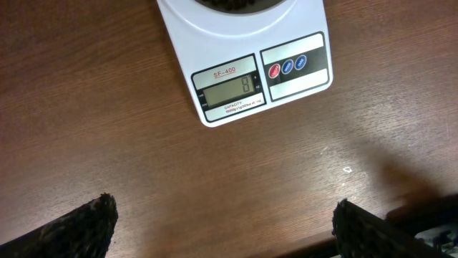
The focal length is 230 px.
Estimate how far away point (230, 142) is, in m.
0.279
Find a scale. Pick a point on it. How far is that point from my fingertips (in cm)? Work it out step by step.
Where the fingertips would meet: pixel (226, 211), depth ≈ 9.5 cm
Scale: pixel (243, 43), depth ≈ 22.8 cm
Forward = object depth - fingertip depth = 22.8 - 9.5 = 13.3 cm
Right of the fingertips ≈ 1.5 cm
Down from the fingertips ≈ -11.8 cm
Total distance = sqrt(forward^2 + right^2 + down^2) = sqrt(13.3^2 + 1.5^2 + (-11.8)^2) = 17.8 cm
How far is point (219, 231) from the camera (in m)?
0.310
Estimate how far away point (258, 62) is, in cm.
23.7
